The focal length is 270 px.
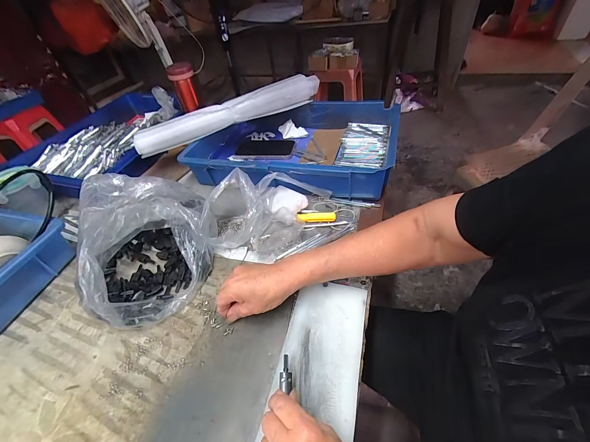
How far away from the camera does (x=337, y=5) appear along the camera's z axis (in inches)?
53.57

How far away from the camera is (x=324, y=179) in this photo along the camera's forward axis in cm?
47.9

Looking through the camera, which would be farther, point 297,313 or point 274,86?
point 274,86

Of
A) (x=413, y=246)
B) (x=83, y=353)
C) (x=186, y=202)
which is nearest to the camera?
(x=413, y=246)

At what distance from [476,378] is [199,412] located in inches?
11.14

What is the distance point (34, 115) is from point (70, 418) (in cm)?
181.0

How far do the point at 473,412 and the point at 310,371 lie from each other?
157 mm

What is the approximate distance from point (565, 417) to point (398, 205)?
1269 millimetres

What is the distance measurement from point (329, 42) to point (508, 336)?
1.62 m

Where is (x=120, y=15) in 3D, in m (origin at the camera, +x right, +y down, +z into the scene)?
(-0.834, -0.987, 1.291)

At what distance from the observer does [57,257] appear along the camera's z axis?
1.475 ft

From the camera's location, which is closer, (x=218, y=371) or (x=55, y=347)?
(x=218, y=371)

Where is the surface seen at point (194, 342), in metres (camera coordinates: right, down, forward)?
(-0.135, 0.162, 0.359)

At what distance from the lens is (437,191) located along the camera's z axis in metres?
1.34

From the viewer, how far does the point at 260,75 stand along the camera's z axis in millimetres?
2078

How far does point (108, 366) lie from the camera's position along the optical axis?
0.34 meters

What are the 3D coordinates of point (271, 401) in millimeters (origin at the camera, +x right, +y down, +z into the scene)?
(-23, 179, 266)

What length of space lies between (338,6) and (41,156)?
1.44 metres

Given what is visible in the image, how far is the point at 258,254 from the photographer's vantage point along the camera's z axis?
1.465 feet

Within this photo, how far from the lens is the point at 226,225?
19.88 inches

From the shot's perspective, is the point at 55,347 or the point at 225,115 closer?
the point at 55,347

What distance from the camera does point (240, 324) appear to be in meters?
0.36

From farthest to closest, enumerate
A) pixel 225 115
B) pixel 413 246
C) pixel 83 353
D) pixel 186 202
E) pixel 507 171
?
pixel 507 171
pixel 225 115
pixel 186 202
pixel 83 353
pixel 413 246
